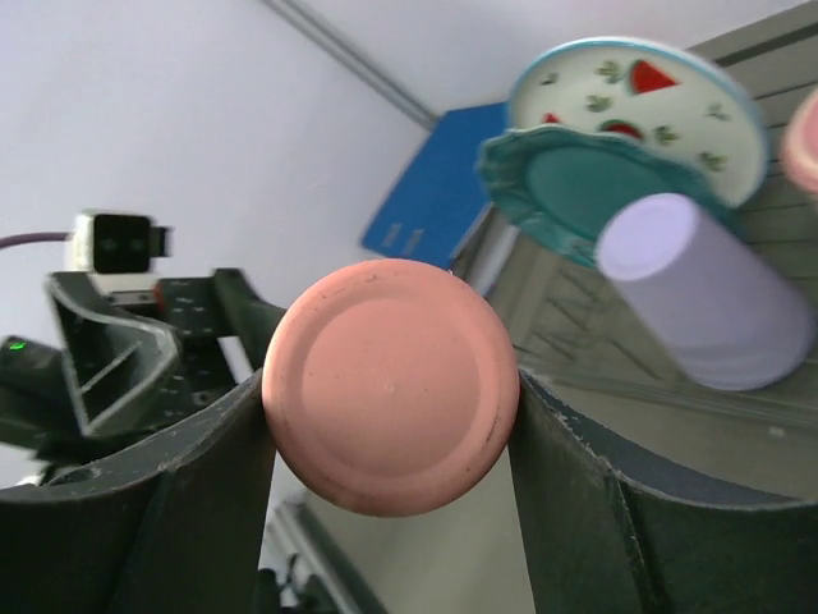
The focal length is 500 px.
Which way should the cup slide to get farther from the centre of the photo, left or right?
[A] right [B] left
A
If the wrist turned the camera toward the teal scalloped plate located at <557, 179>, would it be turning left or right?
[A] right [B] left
A
